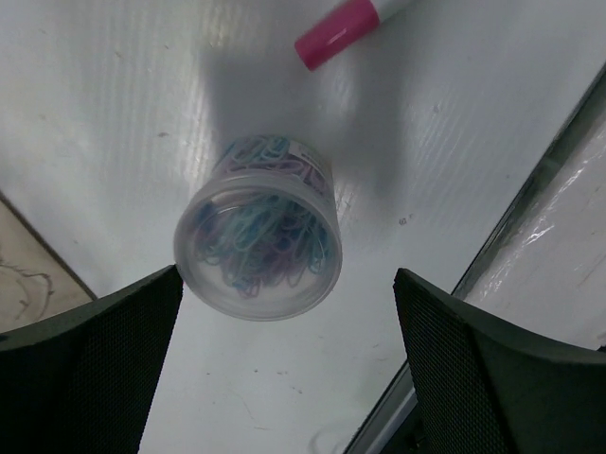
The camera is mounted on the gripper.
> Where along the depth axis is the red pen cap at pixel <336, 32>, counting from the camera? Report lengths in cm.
13.2 centimetres
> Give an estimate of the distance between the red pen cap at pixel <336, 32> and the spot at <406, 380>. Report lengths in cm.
21.2 centimetres
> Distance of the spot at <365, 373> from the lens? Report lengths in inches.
9.5 inches
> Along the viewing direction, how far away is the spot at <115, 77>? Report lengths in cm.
14.7 centimetres
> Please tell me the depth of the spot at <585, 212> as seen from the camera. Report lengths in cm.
17.0 centimetres
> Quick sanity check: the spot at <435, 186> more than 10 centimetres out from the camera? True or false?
true
